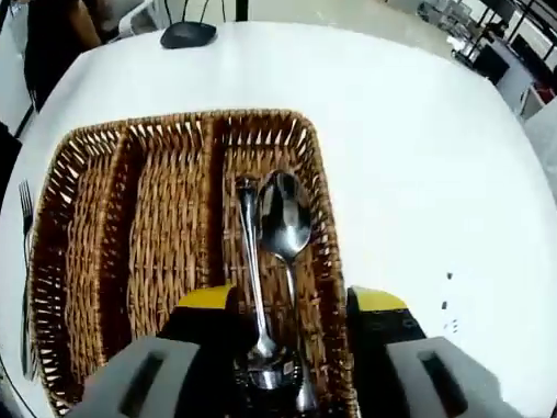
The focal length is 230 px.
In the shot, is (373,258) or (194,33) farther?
(194,33)

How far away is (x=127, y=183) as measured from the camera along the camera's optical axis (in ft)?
0.575

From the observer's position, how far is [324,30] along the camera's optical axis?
13.92 inches

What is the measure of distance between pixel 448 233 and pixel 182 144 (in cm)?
29.8

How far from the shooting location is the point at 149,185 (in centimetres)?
19.3

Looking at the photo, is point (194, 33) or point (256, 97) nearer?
point (256, 97)

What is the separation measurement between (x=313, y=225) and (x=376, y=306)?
9.1 centimetres

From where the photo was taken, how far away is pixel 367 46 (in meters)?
0.350

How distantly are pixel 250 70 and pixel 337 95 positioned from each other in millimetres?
124

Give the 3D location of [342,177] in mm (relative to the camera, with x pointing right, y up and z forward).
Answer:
(64, 31, 224)

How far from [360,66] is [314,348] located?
0.392 metres

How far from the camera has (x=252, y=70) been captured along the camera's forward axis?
276 millimetres

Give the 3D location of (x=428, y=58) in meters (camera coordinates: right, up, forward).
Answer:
(0.364, 0.359, 0.386)

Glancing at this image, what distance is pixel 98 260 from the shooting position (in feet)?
0.409

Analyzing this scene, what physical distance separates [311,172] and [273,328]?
0.124m

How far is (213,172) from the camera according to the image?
171 mm

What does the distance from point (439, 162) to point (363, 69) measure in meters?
0.193

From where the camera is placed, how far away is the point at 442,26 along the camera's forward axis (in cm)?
281.0

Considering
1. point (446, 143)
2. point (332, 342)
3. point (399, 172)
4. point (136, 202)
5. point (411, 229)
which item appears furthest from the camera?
point (446, 143)

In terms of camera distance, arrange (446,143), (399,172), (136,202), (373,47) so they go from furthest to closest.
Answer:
(373,47), (446,143), (399,172), (136,202)

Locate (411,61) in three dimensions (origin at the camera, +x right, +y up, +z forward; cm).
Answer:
(28.2, 30.6, 35.7)

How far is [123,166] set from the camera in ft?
0.544

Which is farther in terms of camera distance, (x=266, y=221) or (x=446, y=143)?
(x=446, y=143)
